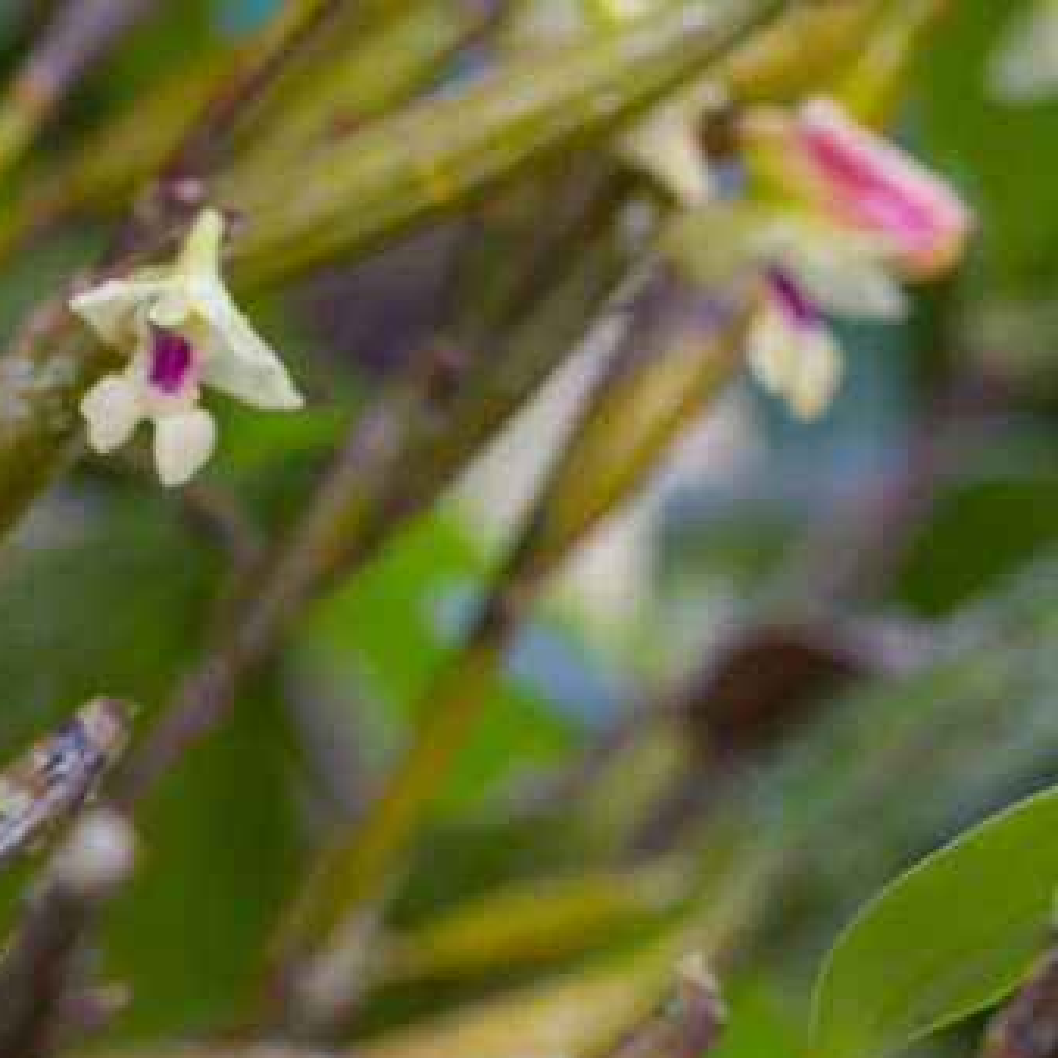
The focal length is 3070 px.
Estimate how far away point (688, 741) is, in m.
0.316
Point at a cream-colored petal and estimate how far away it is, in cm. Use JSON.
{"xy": [850, 285], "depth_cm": 22.5}
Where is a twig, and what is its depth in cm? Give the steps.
Pixel: (557, 525)
Edge pixels: (282, 1012), (700, 288)
Apparent span = sqrt((700 - 282)^2 + (1012 - 288)^2) = 836 px
True span: about 7.0 cm
Distance from the camera = focal length * true span / apparent span = 3070 * 7.0 / 836 = 25.7 cm
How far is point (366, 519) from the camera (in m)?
0.237
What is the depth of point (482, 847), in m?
0.304
